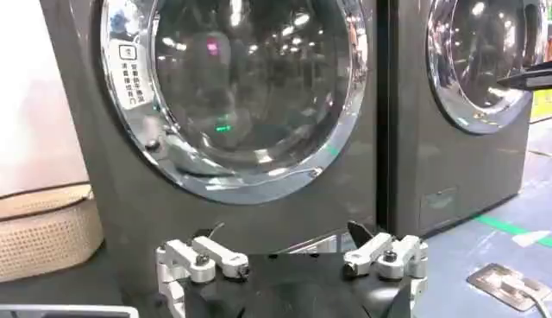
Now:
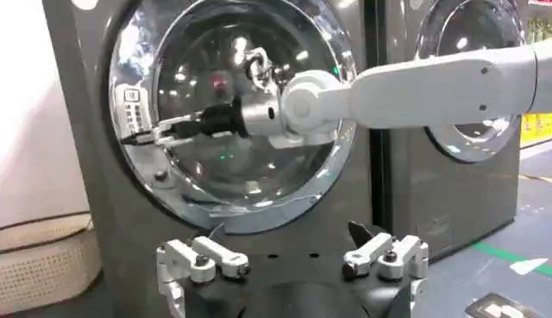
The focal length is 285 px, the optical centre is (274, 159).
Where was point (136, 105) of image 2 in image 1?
[133, 64]
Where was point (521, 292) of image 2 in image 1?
[522, 263]
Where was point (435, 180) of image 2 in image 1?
[442, 152]
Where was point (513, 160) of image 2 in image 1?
[522, 133]
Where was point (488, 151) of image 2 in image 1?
[496, 125]
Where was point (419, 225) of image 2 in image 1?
[424, 197]
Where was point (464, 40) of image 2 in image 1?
[481, 4]
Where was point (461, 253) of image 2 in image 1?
[464, 226]
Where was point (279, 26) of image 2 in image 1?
out of view
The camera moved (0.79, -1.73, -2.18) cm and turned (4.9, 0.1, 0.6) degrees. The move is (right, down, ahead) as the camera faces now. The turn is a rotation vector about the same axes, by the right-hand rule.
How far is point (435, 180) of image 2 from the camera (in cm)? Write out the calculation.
In image 1: (442, 152)
Lens distortion: small
With the camera's turn undone = (442, 152) rotated by (-4.9, -0.1, -0.6) degrees = (442, 175)
Parallax in x = 442 − 435 = 7 px, too small to triangulate
Depth ≈ 85.5 cm
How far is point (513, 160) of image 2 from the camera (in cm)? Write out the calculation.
In image 1: (522, 133)
Lens distortion: small
With the camera's turn undone = (522, 133) rotated by (-4.9, -0.1, -0.6) degrees = (520, 155)
Parallax in x = 520 − 513 = 7 px, too small to triangulate
Depth ≈ 104.2 cm
